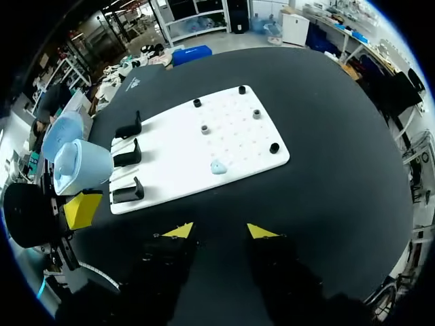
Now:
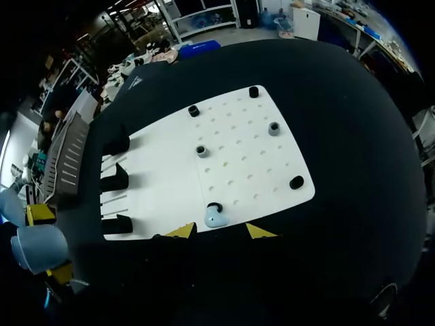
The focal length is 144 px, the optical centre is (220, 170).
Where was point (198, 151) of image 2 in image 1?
[203, 129]
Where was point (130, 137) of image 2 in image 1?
[142, 123]
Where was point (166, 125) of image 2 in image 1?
[174, 113]
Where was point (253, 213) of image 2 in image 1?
[244, 170]
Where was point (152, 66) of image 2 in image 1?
[149, 69]
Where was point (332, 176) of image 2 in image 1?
[304, 147]
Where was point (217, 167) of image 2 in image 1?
[216, 140]
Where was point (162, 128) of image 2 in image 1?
[171, 116]
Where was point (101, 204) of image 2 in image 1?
[110, 181]
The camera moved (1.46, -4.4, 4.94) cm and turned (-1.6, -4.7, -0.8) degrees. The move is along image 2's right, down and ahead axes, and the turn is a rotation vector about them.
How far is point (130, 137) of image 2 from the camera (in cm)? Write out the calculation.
Match in image 1: (142, 123)
Lens distortion: too large to triangulate
Estimated depth ≈ 19.4 cm
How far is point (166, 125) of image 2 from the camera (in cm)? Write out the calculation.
Match in image 1: (174, 113)
Lens distortion: too large to triangulate
Estimated depth ≈ 18.0 cm
